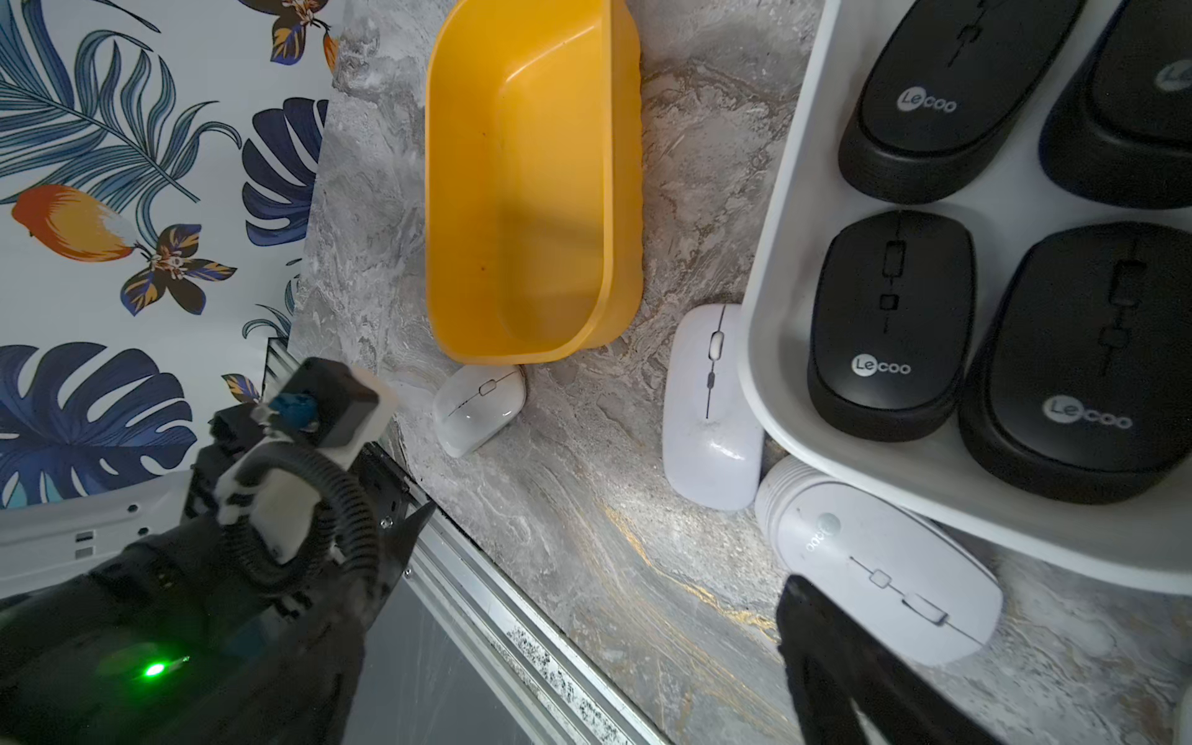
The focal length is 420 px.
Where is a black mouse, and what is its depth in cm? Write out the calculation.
Position in the image: (966, 58)
Edges: (887, 44), (1014, 121)
Span in pixels = sqrt((1014 - 887)^2 + (121 - 44)^2) = 149 px
Actual span ≈ 5.9 cm
Depth = focal length * actual span / span in pixels = 420 * 5.9 / 149 = 16.6 cm
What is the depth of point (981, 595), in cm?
17.5
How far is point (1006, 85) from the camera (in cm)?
16.1
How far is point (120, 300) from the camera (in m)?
0.507
